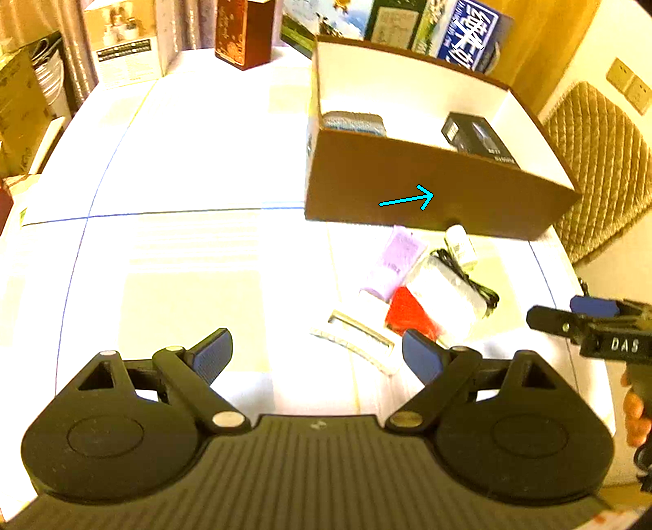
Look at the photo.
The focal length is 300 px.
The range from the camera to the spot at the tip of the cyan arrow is 288 mm.
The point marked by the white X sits 404 mm from the camera.
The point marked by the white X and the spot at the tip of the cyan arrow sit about 414 mm from each other.
